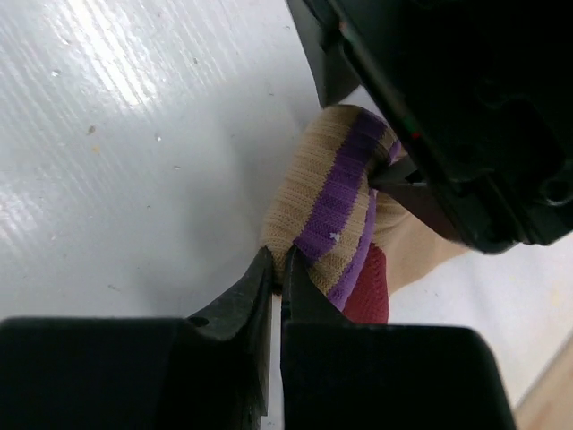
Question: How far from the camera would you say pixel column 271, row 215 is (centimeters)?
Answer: 14.2 centimeters.

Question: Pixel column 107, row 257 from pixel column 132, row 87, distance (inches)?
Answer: 2.7 inches.

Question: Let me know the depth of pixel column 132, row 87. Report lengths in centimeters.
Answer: 13.9 centimeters.

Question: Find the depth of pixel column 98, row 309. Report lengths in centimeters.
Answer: 13.6 centimeters.

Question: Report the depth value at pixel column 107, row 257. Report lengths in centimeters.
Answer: 13.7 centimeters.

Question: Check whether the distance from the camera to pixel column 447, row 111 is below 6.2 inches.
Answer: Yes.

